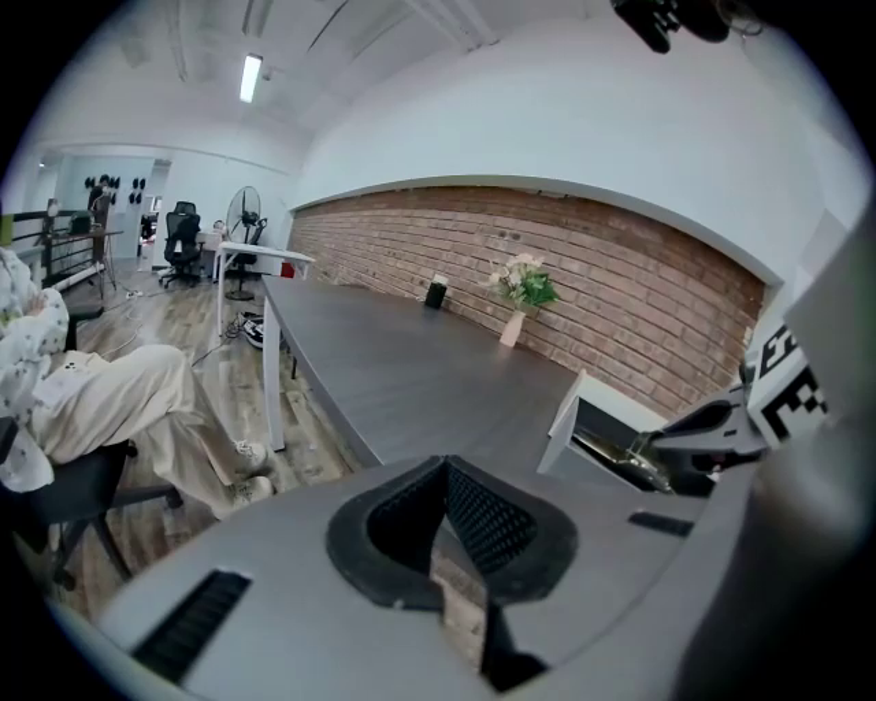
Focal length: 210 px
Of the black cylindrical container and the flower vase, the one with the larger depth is the black cylindrical container.
